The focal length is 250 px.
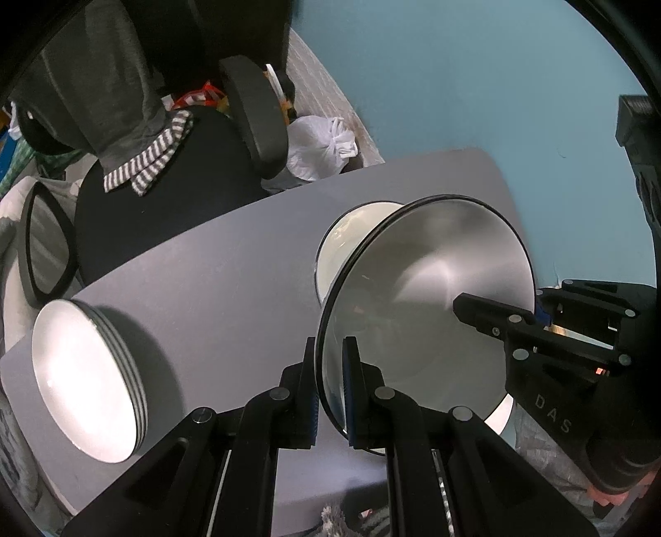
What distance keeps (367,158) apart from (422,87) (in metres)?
0.285

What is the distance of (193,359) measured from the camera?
0.193m

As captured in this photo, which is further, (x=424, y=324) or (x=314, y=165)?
(x=314, y=165)

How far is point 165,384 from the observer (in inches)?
7.29

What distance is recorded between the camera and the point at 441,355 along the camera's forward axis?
0.468 ft

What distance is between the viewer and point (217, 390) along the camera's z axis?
19.5 centimetres

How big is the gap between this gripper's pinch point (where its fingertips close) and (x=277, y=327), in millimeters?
89

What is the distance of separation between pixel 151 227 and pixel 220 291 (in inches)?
12.38

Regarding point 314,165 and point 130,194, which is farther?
point 314,165

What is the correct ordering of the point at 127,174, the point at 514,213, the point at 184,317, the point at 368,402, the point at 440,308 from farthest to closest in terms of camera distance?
the point at 127,174 → the point at 514,213 → the point at 184,317 → the point at 440,308 → the point at 368,402

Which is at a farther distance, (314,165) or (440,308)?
(314,165)

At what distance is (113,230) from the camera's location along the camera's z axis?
36.1 cm

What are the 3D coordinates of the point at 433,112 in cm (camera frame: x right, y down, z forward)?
(17.2, -26.8, 32.4)

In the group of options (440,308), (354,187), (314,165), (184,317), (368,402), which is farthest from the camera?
(314,165)

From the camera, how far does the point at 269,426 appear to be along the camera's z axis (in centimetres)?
6.1

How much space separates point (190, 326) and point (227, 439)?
0.159 meters

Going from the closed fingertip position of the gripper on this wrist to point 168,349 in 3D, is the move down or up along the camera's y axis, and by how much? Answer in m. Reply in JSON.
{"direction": "down", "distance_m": 0.030}

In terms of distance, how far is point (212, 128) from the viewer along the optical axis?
0.404 m

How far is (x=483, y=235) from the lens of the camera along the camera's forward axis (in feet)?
0.388

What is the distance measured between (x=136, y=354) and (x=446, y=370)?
0.259m

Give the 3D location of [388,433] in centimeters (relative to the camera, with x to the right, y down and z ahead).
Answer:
(1.8, 4.6, 6.3)

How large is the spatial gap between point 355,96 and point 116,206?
582mm

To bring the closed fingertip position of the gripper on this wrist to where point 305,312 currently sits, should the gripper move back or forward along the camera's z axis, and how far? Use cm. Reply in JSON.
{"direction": "forward", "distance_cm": 8.3}

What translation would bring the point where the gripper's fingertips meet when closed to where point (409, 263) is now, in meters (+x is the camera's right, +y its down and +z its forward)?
(0.046, -0.042, 0.008)

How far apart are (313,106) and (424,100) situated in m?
0.512

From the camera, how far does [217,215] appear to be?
1.329ft

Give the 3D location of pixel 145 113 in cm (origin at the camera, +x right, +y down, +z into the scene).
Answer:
(-36.1, -32.4, 32.2)
